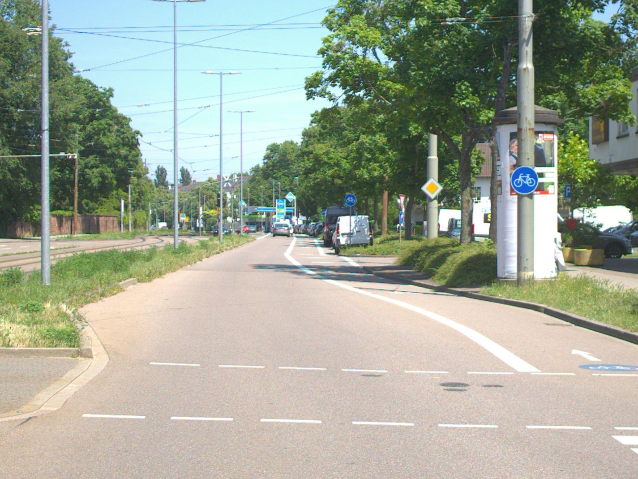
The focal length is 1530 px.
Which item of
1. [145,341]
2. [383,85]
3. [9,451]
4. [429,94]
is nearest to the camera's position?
[9,451]

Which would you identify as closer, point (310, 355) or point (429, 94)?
point (310, 355)

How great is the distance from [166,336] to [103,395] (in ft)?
21.7

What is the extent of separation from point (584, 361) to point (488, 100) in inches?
853

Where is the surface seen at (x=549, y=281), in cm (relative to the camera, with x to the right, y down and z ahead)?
(522, 94, 3463)

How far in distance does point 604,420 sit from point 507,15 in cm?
2809

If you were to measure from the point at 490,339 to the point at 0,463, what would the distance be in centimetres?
1201

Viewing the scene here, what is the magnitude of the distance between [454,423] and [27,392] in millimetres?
3926

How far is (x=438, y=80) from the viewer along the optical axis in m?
39.8

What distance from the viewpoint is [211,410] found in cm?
1295

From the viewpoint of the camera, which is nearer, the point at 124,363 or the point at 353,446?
the point at 353,446

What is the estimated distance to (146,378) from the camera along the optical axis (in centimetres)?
1525

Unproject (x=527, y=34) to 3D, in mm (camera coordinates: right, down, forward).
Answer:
(5360, -5231, 39400)

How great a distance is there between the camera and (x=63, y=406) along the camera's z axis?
12.9 m

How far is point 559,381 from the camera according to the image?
52.2 ft

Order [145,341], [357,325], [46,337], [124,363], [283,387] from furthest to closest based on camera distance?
[357,325] > [145,341] > [46,337] > [124,363] > [283,387]

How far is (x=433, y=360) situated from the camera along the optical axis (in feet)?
59.2

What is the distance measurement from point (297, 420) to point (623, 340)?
32.8 feet

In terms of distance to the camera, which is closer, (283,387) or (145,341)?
(283,387)

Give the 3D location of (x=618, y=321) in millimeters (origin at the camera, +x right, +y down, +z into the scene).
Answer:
(4733, 1280, 24137)

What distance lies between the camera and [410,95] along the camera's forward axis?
44.6 m

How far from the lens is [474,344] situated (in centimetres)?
2053

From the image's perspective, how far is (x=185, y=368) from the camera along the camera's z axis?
1640cm
